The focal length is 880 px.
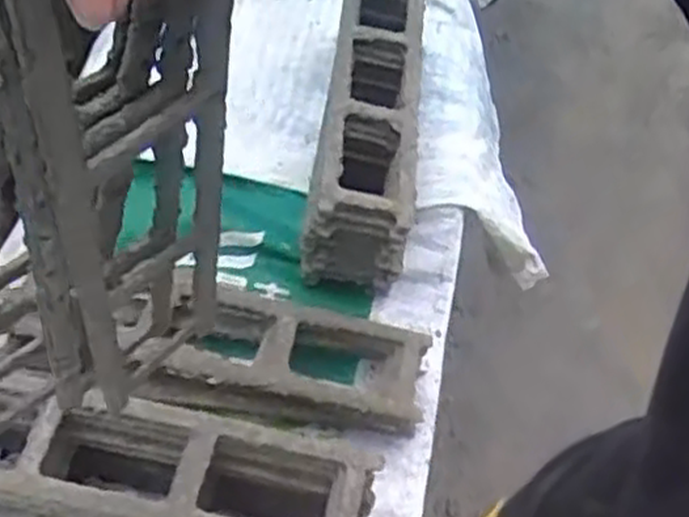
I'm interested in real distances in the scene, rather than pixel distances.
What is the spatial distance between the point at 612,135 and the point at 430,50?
3.447ft

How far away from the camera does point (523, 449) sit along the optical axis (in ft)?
5.30

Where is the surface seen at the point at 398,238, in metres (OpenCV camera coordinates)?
(0.051, -0.019, 0.832)

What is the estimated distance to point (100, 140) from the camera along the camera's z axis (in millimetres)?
347

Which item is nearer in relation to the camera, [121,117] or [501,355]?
[121,117]

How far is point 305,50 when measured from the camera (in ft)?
3.68

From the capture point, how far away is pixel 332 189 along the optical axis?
2.720 ft

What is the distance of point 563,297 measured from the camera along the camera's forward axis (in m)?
1.73

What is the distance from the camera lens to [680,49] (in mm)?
2170

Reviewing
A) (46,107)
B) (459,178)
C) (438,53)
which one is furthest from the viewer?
(438,53)

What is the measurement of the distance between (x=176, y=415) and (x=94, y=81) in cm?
38.5

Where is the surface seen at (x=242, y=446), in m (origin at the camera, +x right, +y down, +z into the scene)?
(-0.078, 0.145, 0.683)

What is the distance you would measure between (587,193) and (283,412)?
50.86 inches

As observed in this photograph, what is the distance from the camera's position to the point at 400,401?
781 millimetres

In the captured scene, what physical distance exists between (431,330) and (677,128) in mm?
1353

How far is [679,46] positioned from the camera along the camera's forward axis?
7.118ft

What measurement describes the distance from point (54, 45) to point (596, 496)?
338 mm

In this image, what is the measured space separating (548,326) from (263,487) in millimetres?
1087

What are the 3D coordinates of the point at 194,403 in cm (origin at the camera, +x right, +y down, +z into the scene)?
(-13.5, 13.1, 80.1)

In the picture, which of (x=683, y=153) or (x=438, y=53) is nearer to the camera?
(x=438, y=53)

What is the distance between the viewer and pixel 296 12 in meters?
1.16

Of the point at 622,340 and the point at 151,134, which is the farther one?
the point at 622,340

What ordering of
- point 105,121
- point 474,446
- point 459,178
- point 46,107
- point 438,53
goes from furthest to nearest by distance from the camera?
point 474,446 > point 438,53 > point 459,178 > point 105,121 > point 46,107
